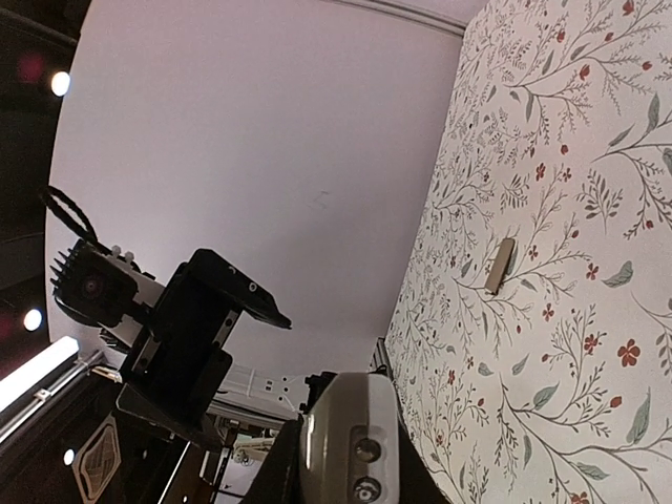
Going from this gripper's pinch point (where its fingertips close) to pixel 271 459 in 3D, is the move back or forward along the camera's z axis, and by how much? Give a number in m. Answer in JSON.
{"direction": "back", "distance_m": 0.022}

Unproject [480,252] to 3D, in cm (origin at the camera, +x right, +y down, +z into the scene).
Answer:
(16.9, 0.2, 40.3)

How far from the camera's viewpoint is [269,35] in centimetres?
67.3

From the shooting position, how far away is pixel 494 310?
337 mm

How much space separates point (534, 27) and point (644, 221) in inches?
11.85

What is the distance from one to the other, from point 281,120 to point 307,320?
443 mm

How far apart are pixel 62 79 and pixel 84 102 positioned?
1.551 m

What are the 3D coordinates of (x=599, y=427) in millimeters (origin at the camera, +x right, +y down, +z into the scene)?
(157, 106, 157)

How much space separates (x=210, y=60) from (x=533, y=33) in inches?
25.30

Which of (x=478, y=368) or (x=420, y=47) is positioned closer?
(x=478, y=368)

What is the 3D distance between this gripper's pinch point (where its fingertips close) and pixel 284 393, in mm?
520

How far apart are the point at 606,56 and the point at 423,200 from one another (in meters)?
0.546

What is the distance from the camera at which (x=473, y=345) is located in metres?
0.362

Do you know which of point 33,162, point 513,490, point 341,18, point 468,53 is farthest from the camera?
point 33,162

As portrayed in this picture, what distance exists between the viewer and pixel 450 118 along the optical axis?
0.631m

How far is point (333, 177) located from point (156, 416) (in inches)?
24.42

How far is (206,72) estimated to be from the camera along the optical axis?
685 millimetres

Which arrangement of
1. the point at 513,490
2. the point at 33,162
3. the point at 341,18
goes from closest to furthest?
the point at 513,490
the point at 341,18
the point at 33,162

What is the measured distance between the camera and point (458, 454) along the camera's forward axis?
1.027 ft

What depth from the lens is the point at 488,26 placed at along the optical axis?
48.1 cm

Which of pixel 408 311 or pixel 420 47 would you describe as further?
pixel 420 47

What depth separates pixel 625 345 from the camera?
15.9 cm

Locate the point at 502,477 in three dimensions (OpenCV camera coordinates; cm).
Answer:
(13.5, 18.5, 23.2)

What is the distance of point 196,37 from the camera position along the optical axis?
26.28 inches

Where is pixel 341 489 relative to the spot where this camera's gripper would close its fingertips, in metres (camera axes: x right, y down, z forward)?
(0.000, -0.008, -0.036)

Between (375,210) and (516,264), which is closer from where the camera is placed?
(516,264)

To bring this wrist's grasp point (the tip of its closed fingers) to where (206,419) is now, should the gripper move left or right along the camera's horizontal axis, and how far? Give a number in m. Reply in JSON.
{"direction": "left", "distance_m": 0.093}
